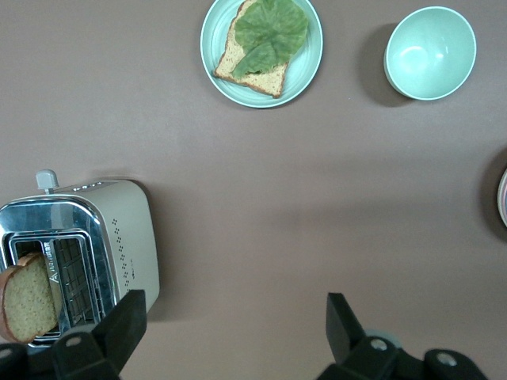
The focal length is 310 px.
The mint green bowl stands 5.0 centimeters high.
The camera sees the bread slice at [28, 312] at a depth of 39.6 centimeters.
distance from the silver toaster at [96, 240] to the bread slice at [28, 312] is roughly 13.0 centimeters
